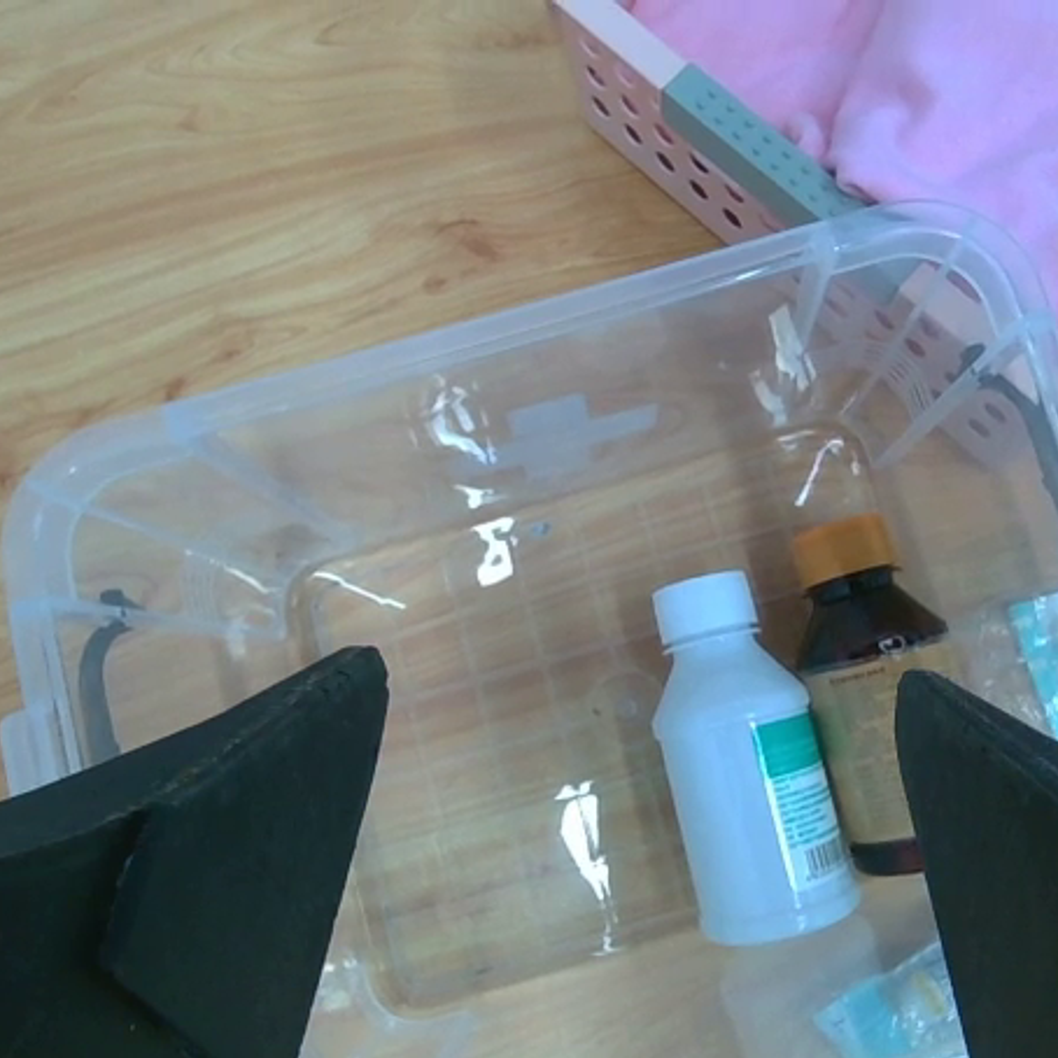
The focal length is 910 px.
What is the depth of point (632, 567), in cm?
29.9
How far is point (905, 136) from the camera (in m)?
0.230
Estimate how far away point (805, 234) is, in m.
0.186
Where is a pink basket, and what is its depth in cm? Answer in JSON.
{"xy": [623, 68], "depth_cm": 24.5}
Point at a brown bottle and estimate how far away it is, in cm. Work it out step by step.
Location: (872, 630)
Edges: (868, 516), (876, 872)
Apparent size = √((876 - 868)² + (872 - 516)²) = 356 px
Physical size ≈ 9.9 cm
Depth = focal length × physical size / apparent size = 910 × 9.9 / 356 = 25.3 cm
